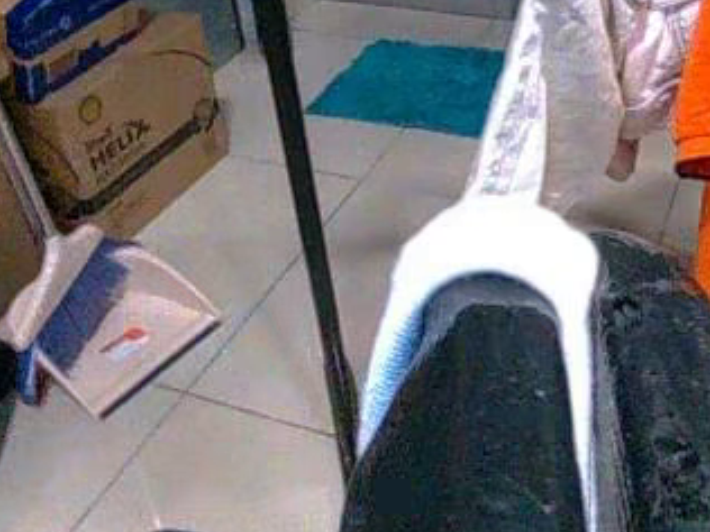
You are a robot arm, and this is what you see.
The clothes rack @ x=270, y=37 appears at a camera distance of 77.0 centimeters.
The photo places the point at x=632, y=454 at a depth of 6.5 centimeters.
A straight line from the clothes rack @ x=270, y=37 to the point at x=93, y=364 would be 72.1 centimeters long.
As the crow flies, the point at x=405, y=306 to the point at x=169, y=375 is 126.5 centimeters.
The point at x=50, y=63 lies at roughly 137.3 centimeters from the camera.
From where the picture was taken, the point at x=169, y=375 is about 131.7 centimeters away.
The point at x=634, y=355 and the point at x=255, y=416 are 119.3 centimeters apart.
The range from the camera to the point at x=405, y=306 is 8.7 centimeters.
